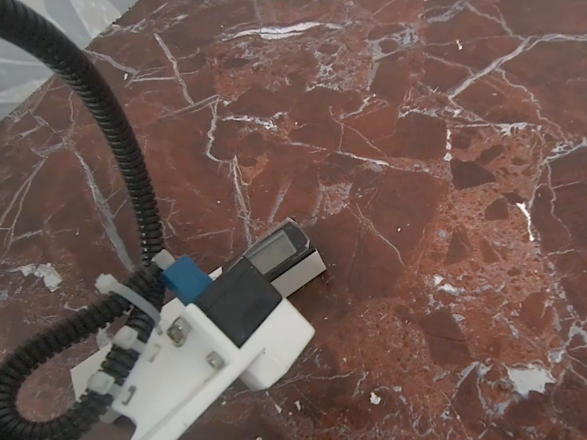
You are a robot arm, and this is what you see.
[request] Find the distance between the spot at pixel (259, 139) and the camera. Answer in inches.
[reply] 14.6 inches
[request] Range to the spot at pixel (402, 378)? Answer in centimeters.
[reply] 22.1 centimeters
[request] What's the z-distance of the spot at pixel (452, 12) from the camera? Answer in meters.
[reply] 0.382 meters
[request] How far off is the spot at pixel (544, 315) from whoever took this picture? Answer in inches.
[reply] 8.4 inches
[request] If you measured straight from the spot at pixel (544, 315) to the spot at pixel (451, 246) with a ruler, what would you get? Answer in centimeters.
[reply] 6.5 centimeters
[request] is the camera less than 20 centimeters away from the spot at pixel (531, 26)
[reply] No
